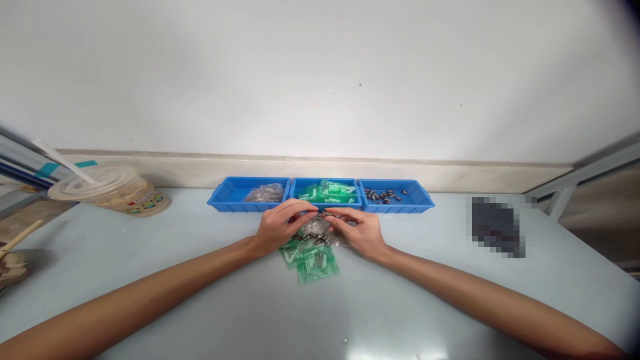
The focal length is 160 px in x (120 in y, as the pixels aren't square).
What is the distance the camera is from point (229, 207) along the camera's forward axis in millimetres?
318

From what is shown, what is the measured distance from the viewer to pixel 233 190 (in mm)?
366

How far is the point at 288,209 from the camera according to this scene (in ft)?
0.770

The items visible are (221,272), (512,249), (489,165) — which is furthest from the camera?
(489,165)

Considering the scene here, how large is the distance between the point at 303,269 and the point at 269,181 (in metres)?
0.242

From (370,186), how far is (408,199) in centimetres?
10.1

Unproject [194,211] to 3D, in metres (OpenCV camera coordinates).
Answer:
(-0.328, 0.108, 0.387)

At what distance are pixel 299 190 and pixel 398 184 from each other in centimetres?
24.8

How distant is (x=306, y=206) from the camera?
0.246 meters

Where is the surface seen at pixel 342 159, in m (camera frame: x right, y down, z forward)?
(0.034, -0.052, 0.338)

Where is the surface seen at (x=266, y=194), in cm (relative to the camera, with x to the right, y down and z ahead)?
(-13.0, 4.8, 33.8)

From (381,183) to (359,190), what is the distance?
0.078 metres

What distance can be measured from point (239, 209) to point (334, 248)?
0.711ft

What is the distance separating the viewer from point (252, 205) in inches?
12.25

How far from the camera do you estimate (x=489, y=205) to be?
0.429 meters

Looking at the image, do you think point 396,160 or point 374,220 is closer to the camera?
point 374,220

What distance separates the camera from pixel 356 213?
0.254 meters

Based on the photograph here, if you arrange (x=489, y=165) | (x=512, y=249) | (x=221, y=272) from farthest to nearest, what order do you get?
1. (x=489, y=165)
2. (x=512, y=249)
3. (x=221, y=272)

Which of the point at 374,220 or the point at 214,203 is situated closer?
the point at 374,220

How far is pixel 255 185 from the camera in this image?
37.9cm

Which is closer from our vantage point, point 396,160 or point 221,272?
point 221,272

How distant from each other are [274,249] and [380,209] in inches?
9.03

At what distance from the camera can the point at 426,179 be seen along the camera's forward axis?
0.392 m
